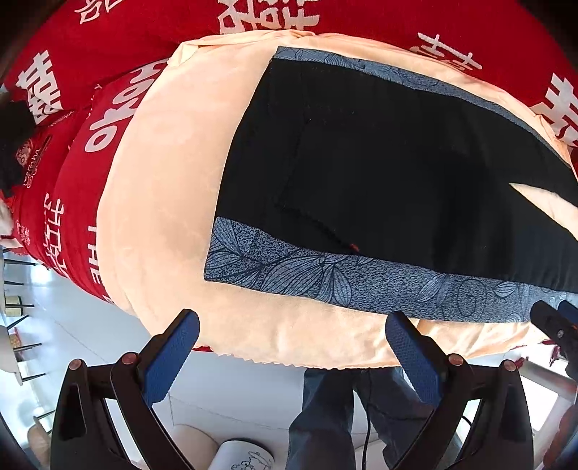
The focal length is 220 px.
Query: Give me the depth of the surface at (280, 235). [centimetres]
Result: About 17.5 centimetres
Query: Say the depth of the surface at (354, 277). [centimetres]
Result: About 16.8 centimetres
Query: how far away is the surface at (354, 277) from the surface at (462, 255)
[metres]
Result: About 0.120 metres
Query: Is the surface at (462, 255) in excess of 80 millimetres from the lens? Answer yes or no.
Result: Yes
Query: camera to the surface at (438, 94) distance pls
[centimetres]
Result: About 20.6 centimetres
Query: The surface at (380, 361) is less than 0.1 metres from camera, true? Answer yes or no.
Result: No
